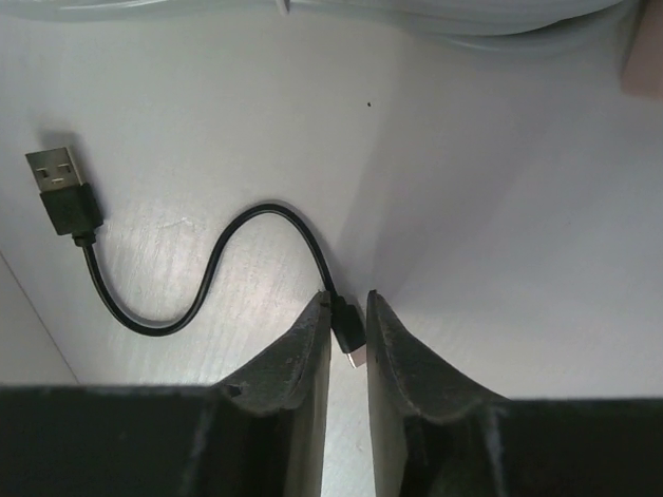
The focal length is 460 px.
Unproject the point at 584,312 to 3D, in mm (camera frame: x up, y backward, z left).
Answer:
(-21, -144, -82)

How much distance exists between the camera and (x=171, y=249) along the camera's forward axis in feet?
0.489

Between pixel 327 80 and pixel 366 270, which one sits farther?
pixel 366 270

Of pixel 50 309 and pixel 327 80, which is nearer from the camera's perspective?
pixel 327 80

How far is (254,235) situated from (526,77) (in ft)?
0.298

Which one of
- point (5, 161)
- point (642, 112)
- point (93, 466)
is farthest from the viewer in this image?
point (5, 161)

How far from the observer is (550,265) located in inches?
5.46

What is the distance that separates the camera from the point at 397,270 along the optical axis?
14.4 centimetres

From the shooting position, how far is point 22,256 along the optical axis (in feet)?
0.509

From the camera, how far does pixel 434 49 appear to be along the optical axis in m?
0.120

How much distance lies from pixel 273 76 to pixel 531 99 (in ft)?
0.233

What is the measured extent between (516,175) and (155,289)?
0.121 meters

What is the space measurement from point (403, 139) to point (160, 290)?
94mm

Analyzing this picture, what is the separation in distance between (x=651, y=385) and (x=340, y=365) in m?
0.109

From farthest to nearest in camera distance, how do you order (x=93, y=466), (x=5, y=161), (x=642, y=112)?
(x=5, y=161) → (x=642, y=112) → (x=93, y=466)

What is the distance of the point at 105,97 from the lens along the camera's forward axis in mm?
133

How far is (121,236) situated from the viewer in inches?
5.87

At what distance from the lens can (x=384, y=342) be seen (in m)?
0.099

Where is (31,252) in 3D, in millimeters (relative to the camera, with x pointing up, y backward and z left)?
(-1, -154, 99)

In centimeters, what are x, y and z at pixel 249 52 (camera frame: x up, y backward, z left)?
(5.3, -12.5, 2.2)

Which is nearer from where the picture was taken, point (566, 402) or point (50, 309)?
point (566, 402)

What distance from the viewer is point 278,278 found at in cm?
14.9

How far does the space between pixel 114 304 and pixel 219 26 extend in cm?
9.6
